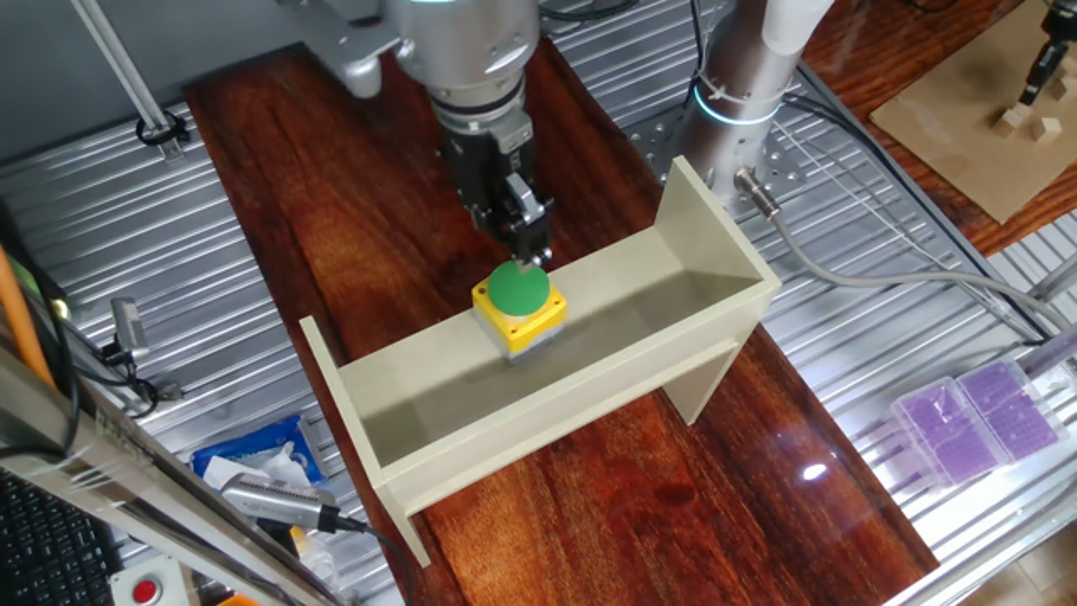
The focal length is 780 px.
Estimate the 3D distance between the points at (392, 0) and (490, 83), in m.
0.08
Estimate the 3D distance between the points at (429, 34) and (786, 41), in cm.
63.8
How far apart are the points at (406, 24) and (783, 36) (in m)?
0.63
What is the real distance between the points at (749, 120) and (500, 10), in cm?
70.6
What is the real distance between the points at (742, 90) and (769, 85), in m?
0.03
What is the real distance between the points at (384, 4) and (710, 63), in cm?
67.5
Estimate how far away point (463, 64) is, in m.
0.47
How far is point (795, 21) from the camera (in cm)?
91.0
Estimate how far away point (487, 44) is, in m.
0.46
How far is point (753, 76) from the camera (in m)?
1.00
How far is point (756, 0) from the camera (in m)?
0.90
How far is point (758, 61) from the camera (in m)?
0.98
